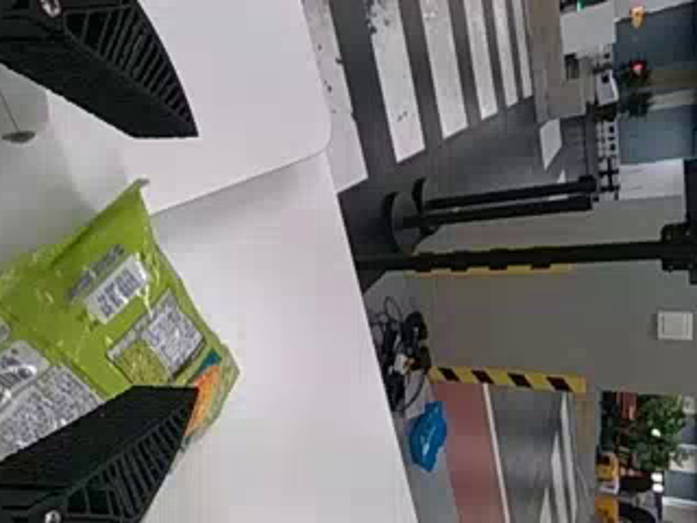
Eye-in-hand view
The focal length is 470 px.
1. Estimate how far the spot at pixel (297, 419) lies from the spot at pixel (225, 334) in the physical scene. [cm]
15 cm
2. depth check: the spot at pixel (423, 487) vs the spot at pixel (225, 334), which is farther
the spot at pixel (423, 487)
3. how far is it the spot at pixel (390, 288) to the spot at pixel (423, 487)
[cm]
111 cm
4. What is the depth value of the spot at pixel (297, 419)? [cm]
55 cm
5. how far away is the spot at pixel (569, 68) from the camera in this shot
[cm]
806 cm
